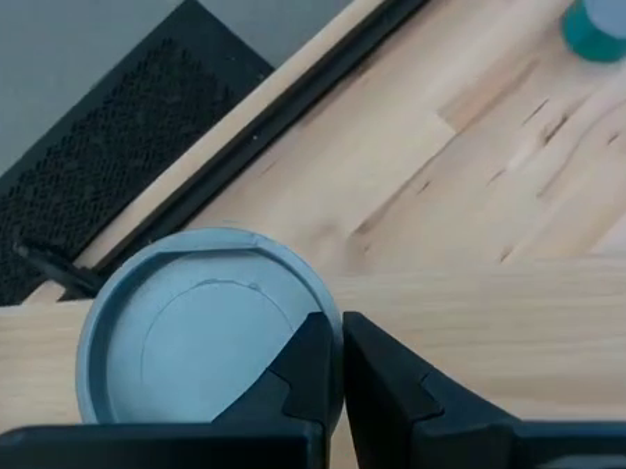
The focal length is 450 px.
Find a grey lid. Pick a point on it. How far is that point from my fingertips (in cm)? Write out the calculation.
Where the fingertips would meet: at (335, 333), depth: about 11.0 cm
Grey lid: at (201, 308), depth: about 11.4 cm
Forward = object depth - fingertip depth = 11.4 - 11.0 = 0.4 cm
Right of the fingertips: about -3.4 cm
Down from the fingertips: about -0.6 cm
Distance = sqrt(forward^2 + right^2 + down^2) = sqrt(0.4^2 + (-3.4)^2 + (-0.6)^2) = 3.5 cm
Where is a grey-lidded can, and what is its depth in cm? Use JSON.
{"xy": [610, 27], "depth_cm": 33.1}
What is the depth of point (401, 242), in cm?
34.6
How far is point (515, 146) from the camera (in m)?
0.352
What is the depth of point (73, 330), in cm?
20.6
